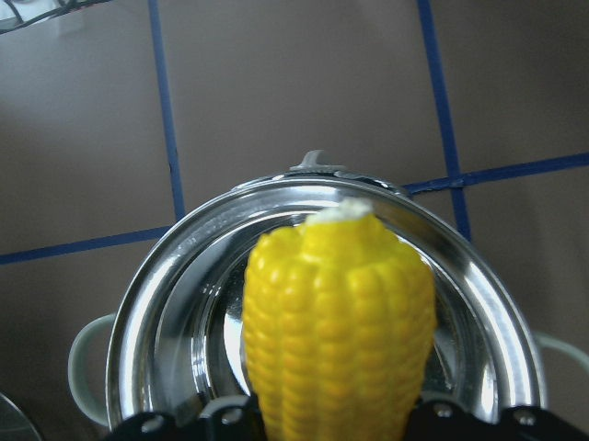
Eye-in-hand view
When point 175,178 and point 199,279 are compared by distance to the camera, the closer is point 199,279.
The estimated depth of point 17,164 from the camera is 0.42 metres.
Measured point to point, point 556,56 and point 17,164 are 0.50 metres apart.
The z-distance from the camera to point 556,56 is 0.33 metres.
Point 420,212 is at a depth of 0.21 metres.
